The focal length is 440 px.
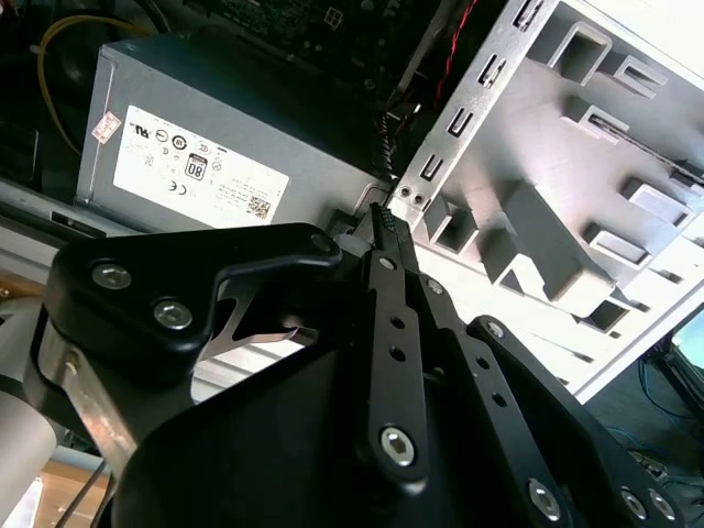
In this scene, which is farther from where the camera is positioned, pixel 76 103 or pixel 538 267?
pixel 76 103

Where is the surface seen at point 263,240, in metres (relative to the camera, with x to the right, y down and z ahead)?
(-0.022, -0.005, 0.108)

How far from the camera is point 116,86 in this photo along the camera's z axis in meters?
0.188

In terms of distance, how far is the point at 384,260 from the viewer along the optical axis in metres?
0.129

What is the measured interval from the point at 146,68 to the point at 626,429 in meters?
2.114

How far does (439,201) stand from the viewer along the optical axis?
14.26 inches

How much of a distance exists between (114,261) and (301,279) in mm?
45

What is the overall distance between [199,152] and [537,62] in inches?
9.73

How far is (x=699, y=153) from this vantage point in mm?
343

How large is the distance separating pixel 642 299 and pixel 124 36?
1.675ft

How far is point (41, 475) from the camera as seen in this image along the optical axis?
2.743 feet

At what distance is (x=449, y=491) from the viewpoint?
6.9cm

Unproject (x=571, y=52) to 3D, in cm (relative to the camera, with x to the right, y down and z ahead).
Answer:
(15.2, -14.4, 29.8)

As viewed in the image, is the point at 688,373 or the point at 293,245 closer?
the point at 293,245

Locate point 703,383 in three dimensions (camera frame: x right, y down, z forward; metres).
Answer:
(1.003, 0.350, 1.226)

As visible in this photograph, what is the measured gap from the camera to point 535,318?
445 mm

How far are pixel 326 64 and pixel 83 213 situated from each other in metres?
0.191

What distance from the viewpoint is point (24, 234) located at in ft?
0.699

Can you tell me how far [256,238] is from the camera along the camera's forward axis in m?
0.108

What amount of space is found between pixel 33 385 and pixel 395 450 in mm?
74

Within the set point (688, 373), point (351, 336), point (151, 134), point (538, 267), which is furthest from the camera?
point (688, 373)

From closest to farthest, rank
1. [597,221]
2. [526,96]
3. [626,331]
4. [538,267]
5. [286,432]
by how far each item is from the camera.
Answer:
1. [286,432]
2. [538,267]
3. [526,96]
4. [597,221]
5. [626,331]

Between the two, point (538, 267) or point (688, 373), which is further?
point (688, 373)
